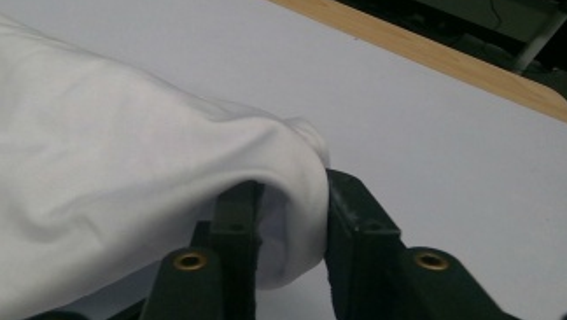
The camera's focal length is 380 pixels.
What distance is the cloth at (x=60, y=194) from the camera at, in centimetres? Don't use digits. twelve centimetres
Quick one: the surface at (x=104, y=254) or the surface at (x=392, y=263), which is farther out from the camera? the surface at (x=104, y=254)
Which is the more faraway one, the surface at (x=238, y=27) or the surface at (x=345, y=194)? the surface at (x=238, y=27)
Which would the camera see as farther away: the surface at (x=392, y=97) or the surface at (x=160, y=221)? the surface at (x=392, y=97)
From the camera, how far is the surface at (x=30, y=291), in centimetres? Don't use digits. ten centimetres
How much is the distance from the cloth at (x=60, y=194) to the surface at (x=160, y=221), in centimetres? Don't use digits. four centimetres
